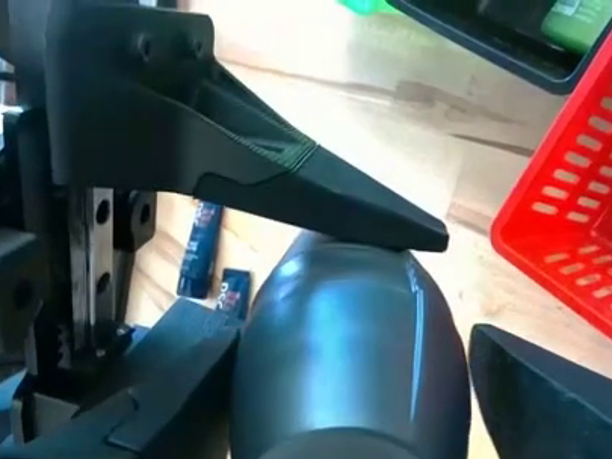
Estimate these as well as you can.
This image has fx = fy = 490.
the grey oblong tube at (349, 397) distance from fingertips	0.042 metres
